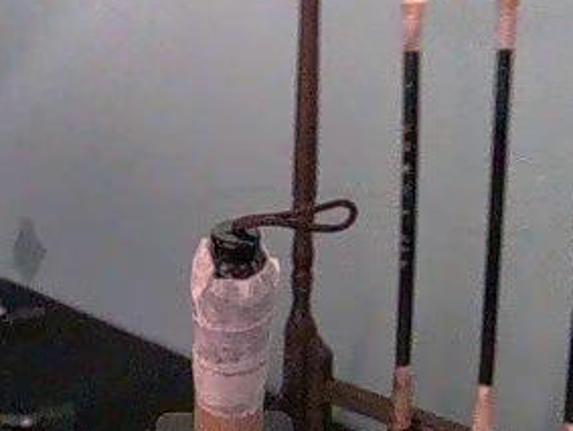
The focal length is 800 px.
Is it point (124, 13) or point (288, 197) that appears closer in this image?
point (288, 197)

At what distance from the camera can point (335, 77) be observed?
1.844ft

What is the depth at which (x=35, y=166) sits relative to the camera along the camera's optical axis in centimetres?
83.6

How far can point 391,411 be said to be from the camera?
0.415 m

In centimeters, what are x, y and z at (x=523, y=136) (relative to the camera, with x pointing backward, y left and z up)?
(-48.5, -13.7, 4.7)

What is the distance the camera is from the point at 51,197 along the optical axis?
32.60 inches

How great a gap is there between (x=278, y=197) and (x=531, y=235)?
0.198 metres

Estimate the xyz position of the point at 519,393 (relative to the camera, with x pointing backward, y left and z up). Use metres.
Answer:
(-0.526, -0.144, -0.111)

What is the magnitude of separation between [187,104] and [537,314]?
1.055 ft

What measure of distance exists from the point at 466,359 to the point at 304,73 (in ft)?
0.776

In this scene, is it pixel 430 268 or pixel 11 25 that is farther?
pixel 11 25

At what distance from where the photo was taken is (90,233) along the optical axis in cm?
79.6

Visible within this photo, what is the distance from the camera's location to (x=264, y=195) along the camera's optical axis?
0.630 metres

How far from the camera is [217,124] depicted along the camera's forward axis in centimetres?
64.6

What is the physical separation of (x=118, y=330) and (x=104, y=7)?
1.036 feet

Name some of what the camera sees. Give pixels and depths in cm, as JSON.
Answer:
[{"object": "brush", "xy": [229, 367], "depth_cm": 12.9}]

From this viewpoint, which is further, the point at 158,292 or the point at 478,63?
the point at 158,292

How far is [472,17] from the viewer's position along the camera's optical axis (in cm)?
48.8
